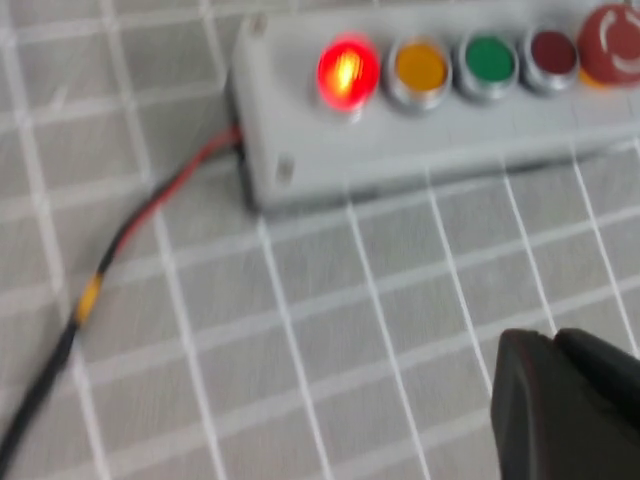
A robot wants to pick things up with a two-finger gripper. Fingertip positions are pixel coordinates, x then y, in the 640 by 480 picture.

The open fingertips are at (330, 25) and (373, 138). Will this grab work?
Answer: Yes

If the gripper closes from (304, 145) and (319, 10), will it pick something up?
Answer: No

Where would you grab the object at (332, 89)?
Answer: [[293, 47], [388, 118]]

